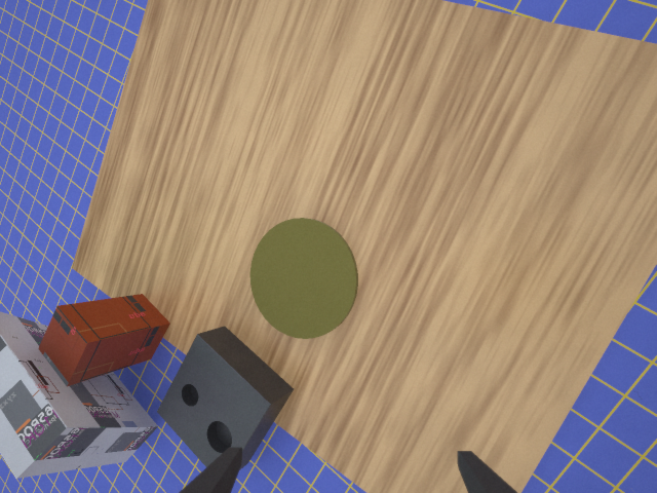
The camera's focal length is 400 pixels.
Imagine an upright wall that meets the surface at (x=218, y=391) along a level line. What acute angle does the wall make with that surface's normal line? 0 degrees
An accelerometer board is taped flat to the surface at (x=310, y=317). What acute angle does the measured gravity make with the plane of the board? 90 degrees
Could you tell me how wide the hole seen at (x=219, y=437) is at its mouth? 2.2 cm
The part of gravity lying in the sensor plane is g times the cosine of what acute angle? 65 degrees
